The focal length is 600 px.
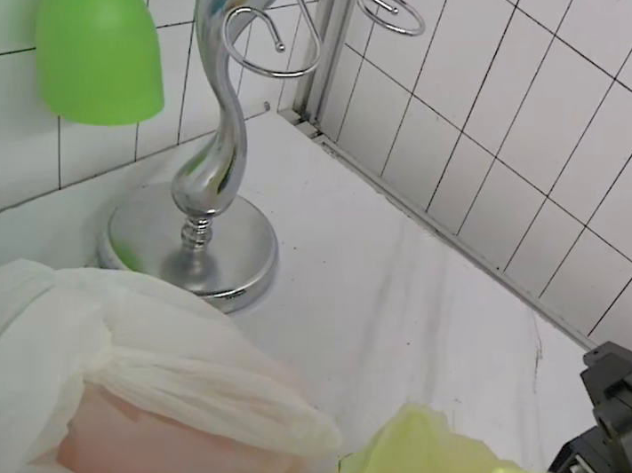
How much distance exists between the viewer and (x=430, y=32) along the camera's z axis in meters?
0.697

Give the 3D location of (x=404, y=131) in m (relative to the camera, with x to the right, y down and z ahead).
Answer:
(0.118, -0.127, 0.775)

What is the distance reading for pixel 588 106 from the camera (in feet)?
1.963

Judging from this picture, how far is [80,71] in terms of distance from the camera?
0.511 metres

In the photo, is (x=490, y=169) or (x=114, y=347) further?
(x=490, y=169)

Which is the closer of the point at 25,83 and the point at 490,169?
the point at 25,83

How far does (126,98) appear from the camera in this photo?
0.529 meters

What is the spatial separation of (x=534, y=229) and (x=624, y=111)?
0.597 feet

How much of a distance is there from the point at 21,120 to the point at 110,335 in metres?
0.254

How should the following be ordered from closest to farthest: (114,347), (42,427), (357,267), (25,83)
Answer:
(42,427) < (114,347) < (25,83) < (357,267)

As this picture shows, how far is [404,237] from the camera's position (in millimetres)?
722

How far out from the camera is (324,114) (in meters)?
0.854

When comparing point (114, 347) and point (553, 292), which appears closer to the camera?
point (114, 347)

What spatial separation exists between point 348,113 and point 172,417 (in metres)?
0.500

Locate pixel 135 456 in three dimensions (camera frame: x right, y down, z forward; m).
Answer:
(-0.099, 0.124, 0.411)

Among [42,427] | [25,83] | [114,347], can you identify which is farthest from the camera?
[25,83]

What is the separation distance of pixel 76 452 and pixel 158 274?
0.643 ft

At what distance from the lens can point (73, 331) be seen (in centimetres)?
40.2

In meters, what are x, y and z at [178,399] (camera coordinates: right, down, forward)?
(-0.077, 0.096, 0.418)

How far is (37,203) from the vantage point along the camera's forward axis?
0.633 m

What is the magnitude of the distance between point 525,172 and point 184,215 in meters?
0.369

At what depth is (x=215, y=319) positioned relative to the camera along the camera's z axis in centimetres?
45.2

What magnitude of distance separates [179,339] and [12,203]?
27.9 cm
